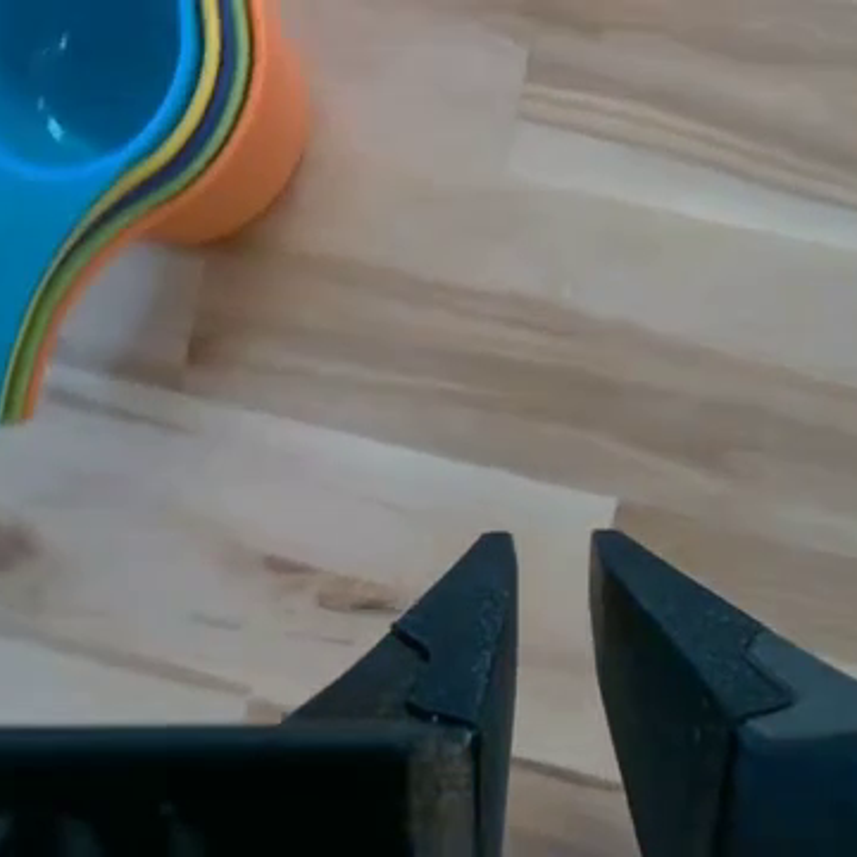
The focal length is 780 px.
Input: Left or right: which way must the jaws travel to line up with the light blue cup at column 55, row 74?
Output: left
Input: What's the approach distance from the fingertips to the light blue cup at column 55, row 74 in cm? Just the number.
Output: 13.3
